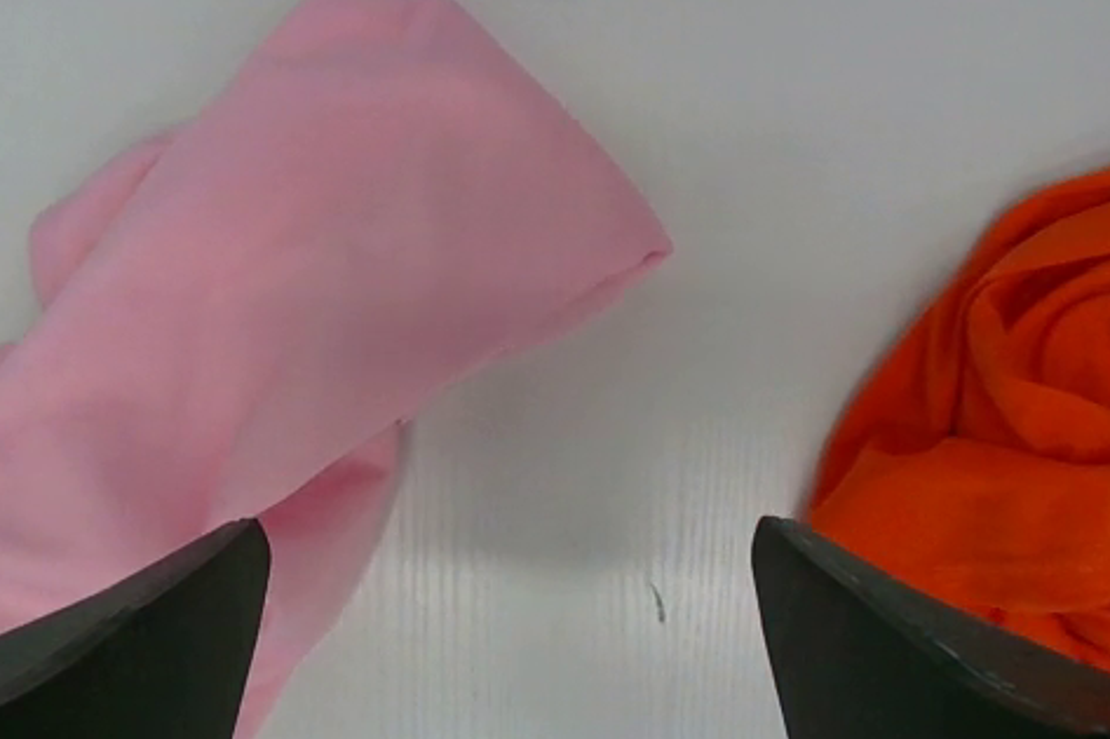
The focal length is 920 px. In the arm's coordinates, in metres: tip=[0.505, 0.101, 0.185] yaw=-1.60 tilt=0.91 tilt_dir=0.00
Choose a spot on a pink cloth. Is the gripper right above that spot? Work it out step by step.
Pink cloth: at (383, 214)
Going straight down, the gripper lands at: (534, 493)
Error right in the image: about -0.048 m
Error up in the image: about 0.092 m
Image right, in the arm's axes = (cos(yaw), sin(yaw)) = (cos(-1.60), sin(-1.60)) = (-0.029, -1.000)
Image up, in the arm's axes = (-sin(yaw), cos(yaw)) = (1.000, -0.029)
Move = error right * image right + error up * image up = -0.048 * (-0.029, -1.000) + 0.092 * (1.000, -0.029) = (0.093, 0.045) m
Goal = tip + move = (0.505, 0.101) + (0.093, 0.045) = (0.598, 0.146) m
Length of the move = sqrt(0.093^2 + 0.045^2) = 0.103 m
Lined up (within 0.02 m)? 0.103 >= 0.02, so no
